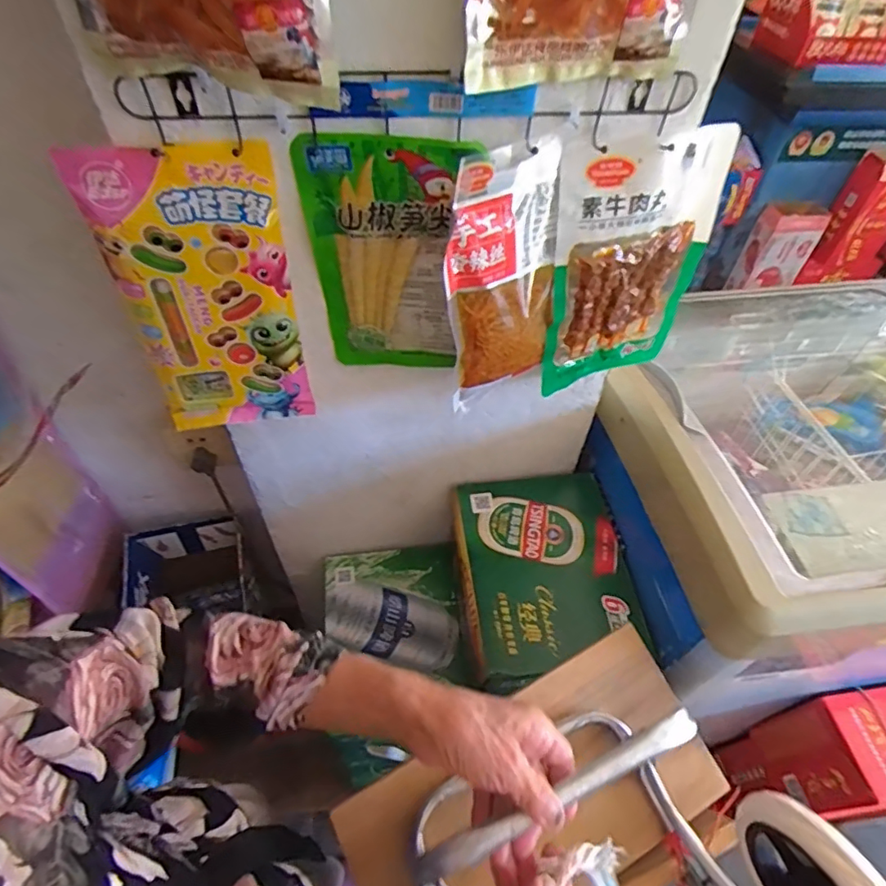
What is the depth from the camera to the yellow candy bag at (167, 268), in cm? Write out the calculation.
Edge pixels: (160, 148), (209, 428)
Physical span across the line of sight ≈ 27.5 cm
Span in pixels = √((209 − 160)² + (428 − 148)²) = 284 px
Focal length ≈ 550 px
Distance from the camera = focal length × physical span ÷ span in pixels = 550 × 27.5 ÷ 284 = 53.3 cm
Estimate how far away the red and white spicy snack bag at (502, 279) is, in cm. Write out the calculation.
Edge pixels: (504, 146), (490, 384)
Physical span across the line of sight ≈ 22.3 cm
Span in pixels = √((504 − 490)² + (384 − 146)²) = 238 px
Distance from the camera = focal length × physical span ÷ span in pixels = 550 × 22.3 ÷ 238 = 51.5 cm
